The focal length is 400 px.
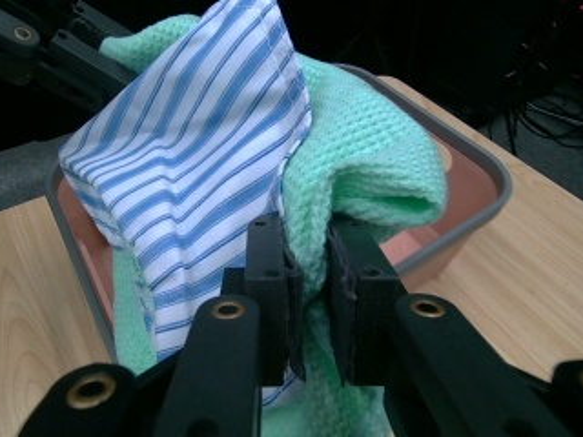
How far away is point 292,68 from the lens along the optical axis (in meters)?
0.111

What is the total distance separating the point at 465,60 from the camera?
1.442m

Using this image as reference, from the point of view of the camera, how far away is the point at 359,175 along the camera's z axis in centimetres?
9.5

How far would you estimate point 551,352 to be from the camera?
0.950 ft

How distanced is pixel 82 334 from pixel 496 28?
1494 millimetres

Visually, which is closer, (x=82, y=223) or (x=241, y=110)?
(x=241, y=110)

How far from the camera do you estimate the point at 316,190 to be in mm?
93

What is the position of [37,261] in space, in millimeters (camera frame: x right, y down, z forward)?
(-205, 35, 307)

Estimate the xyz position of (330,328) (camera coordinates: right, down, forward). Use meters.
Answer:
(0.009, 0.025, 0.091)

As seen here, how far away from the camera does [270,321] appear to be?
76mm

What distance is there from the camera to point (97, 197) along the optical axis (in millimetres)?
125

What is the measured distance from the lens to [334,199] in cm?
10.1

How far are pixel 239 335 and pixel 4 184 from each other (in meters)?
1.535

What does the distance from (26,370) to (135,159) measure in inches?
8.38

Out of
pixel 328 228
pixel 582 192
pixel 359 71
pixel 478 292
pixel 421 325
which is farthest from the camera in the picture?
pixel 582 192

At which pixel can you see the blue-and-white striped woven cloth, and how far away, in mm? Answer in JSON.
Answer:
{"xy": [194, 172], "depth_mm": 124}

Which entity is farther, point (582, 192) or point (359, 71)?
point (582, 192)

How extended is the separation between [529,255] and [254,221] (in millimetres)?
326
